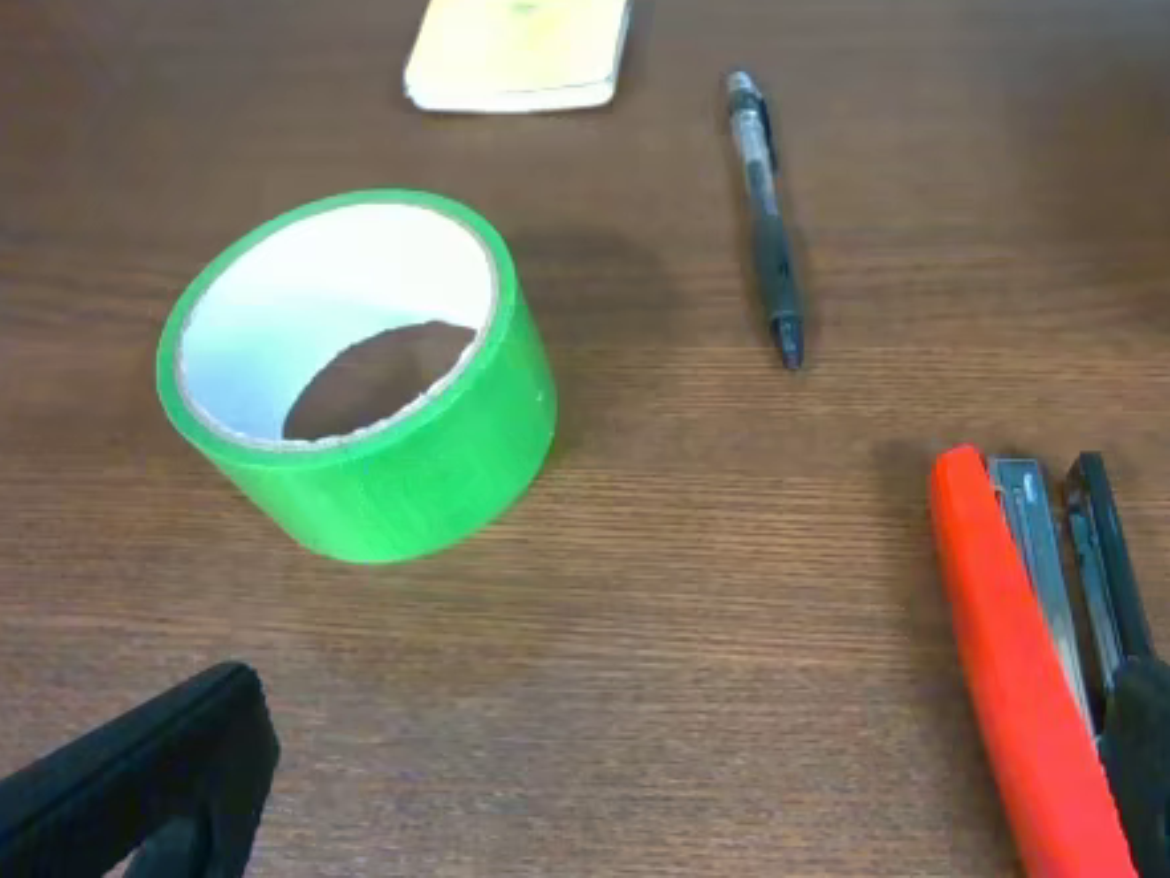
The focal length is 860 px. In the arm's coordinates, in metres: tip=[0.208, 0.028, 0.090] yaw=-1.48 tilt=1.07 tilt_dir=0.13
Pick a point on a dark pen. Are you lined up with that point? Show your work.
Dark pen: pixel (746, 110)
Spot straight below the gripper: (735, 851)
Gap right in the picture ~ 0.010 m
Gap up in the picture ~ 0.239 m
Picture right, in the arm's axes = (cos(yaw), sin(yaw)) = (cos(-1.48), sin(-1.48)) = (0.091, -0.996)
Picture up, in the arm's axes = (-sin(yaw), cos(yaw)) = (0.996, 0.091)
Move = gap right * picture right + gap up * picture up = 0.010 * (0.091, -0.996) + 0.239 * (0.996, 0.091) = (0.239, 0.012) m
Target = tip + move = (0.208, 0.028) + (0.239, 0.012) = (0.447, 0.040) m
Distance to move = sqrt(0.239**2 + 0.012**2) = 0.239 m
Lined up (within 0.02 m)? 0.239 >= 0.02, so no
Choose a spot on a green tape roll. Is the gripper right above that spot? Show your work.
Green tape roll: pixel (383, 258)
Spot straight below the gripper: (735, 851)
Gap right in the picture ~ -0.095 m
Gap up in the picture ~ 0.147 m
Picture right, in the arm's axes = (cos(yaw), sin(yaw)) = (cos(-1.48), sin(-1.48)) = (0.091, -0.996)
Picture up, in the arm's axes = (-sin(yaw), cos(yaw)) = (0.996, 0.091)
Move = gap right * picture right + gap up * picture up = -0.095 * (0.091, -0.996) + 0.147 * (0.996, 0.091) = (0.138, 0.108) m
Target = tip + move = (0.208, 0.028) + (0.138, 0.108) = (0.346, 0.136) m
Distance to move = sqrt(0.138**2 + 0.108**2) = 0.175 m
Lined up (within 0.02 m)? 0.175 >= 0.02, so no
